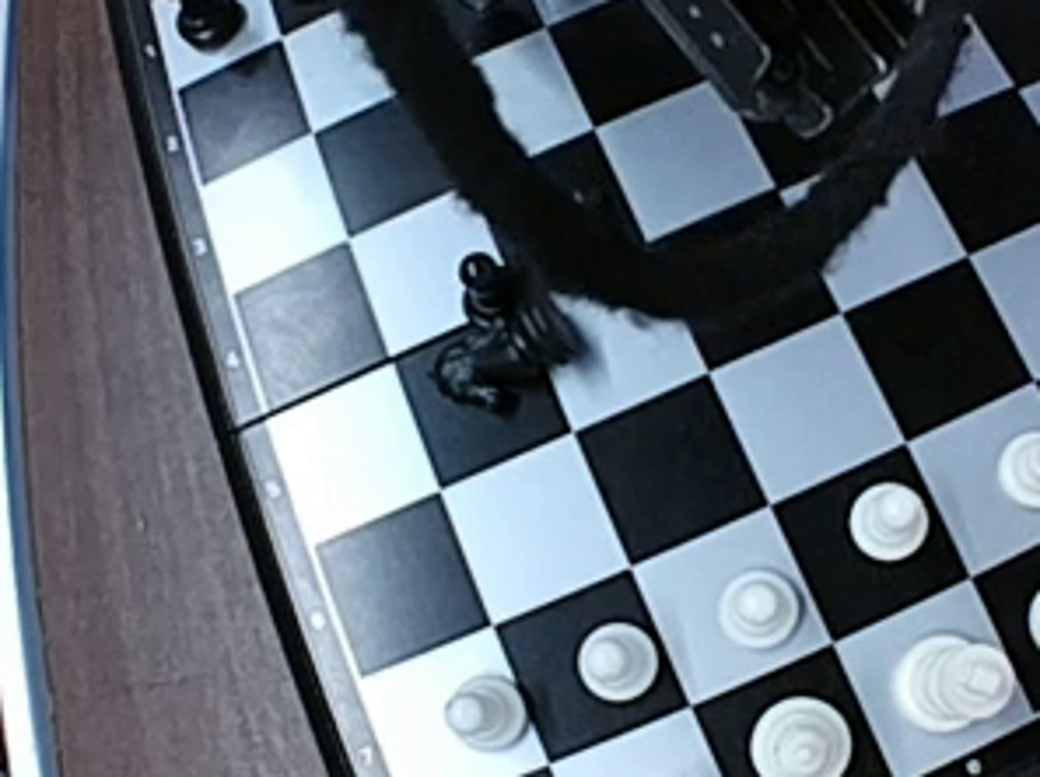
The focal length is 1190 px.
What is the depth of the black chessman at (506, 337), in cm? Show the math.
Physical size ≈ 2.5 cm
Endpoints: (466, 327), (577, 357)
Apparent size = √((577 - 466)² + (357 - 327)²) = 115 px
Distance from the camera = focal length · physical size / apparent size = 1190 · 2.5 / 115 = 25.9 cm
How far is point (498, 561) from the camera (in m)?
0.25
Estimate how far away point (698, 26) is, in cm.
17.0
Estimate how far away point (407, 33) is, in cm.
8.3
